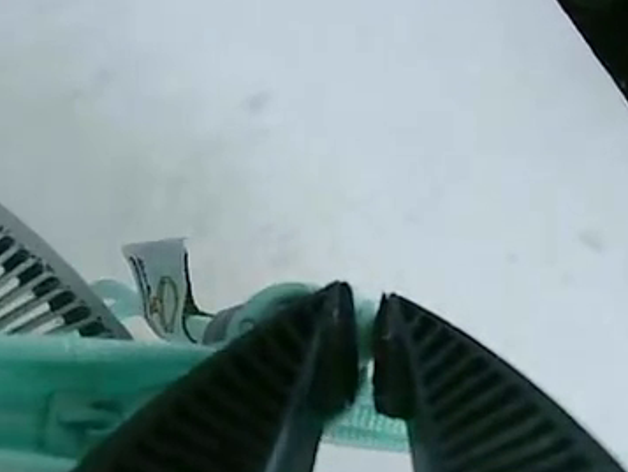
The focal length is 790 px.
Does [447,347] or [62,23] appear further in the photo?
[62,23]

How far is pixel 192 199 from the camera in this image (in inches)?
13.38

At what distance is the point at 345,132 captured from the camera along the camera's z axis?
0.373 m

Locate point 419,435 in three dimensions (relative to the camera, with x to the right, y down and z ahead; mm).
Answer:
(14, 26, 106)

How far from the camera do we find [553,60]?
43.6 cm

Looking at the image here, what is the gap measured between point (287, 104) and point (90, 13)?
0.092 m

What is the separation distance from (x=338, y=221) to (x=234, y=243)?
0.160 feet

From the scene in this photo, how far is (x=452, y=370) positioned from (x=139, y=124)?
0.836 ft

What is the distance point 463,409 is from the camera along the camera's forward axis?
10.6 cm

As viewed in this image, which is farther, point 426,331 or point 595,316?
point 595,316

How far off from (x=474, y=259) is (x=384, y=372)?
0.260 m

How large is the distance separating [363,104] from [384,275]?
85 mm

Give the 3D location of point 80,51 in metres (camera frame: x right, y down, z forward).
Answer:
(-0.098, -0.077, 0.343)

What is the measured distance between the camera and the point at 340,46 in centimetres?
38.7

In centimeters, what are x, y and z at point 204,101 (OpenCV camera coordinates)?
(-4.8, -6.0, 35.4)

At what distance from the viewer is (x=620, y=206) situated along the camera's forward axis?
1.379 ft

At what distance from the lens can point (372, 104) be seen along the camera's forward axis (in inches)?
15.08

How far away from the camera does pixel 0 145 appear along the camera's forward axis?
1.055ft

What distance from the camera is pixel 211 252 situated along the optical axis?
33.7 centimetres

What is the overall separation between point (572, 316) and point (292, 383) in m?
0.306

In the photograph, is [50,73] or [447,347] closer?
[447,347]
